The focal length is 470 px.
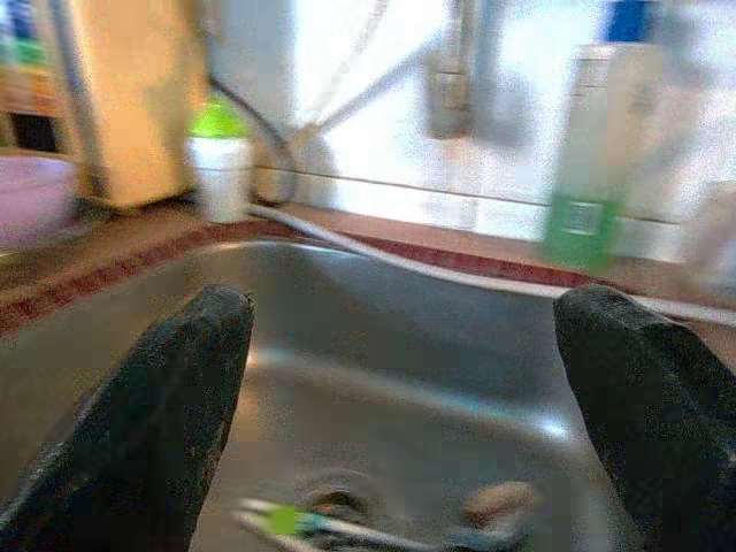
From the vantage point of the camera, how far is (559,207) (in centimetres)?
39.8

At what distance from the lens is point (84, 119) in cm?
39.7

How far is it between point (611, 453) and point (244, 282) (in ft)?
1.322

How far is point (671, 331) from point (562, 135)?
38.0 cm

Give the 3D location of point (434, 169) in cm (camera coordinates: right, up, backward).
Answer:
(6.7, 10.2, -46.9)

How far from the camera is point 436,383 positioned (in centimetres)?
43.5

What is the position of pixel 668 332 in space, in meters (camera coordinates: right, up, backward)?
(0.047, -0.010, -0.073)

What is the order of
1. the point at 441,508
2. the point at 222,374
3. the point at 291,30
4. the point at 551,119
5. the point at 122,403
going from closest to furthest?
the point at 122,403, the point at 222,374, the point at 441,508, the point at 551,119, the point at 291,30

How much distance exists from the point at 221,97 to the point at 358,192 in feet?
0.630

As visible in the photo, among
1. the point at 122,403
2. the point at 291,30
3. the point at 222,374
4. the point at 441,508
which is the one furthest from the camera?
the point at 291,30

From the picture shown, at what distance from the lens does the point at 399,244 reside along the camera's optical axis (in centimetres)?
42.8

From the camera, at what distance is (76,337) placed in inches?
12.44

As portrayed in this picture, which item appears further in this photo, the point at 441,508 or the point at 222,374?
the point at 441,508

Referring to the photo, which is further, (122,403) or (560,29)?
(560,29)

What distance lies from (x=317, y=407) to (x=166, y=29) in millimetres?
379

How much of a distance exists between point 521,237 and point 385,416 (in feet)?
0.709

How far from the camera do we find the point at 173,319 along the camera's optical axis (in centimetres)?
7.8

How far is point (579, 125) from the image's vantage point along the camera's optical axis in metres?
0.370

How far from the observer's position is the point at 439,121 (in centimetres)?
38.2

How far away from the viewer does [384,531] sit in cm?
33.6

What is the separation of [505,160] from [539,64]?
8.6 cm

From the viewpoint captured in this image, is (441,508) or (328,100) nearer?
(441,508)

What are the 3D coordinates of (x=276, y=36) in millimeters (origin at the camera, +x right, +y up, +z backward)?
(-95, 244, -482)
